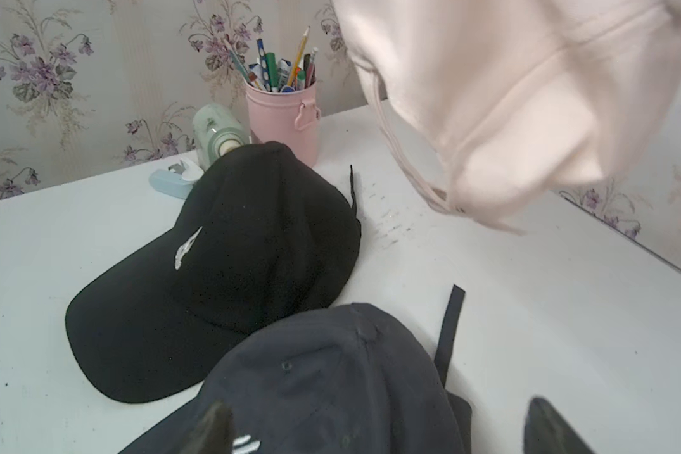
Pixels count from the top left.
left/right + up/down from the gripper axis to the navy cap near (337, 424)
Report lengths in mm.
Left: 22 millimetres; down: 161 millimetres.

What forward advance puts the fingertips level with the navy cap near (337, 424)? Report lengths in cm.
11.2 centimetres.

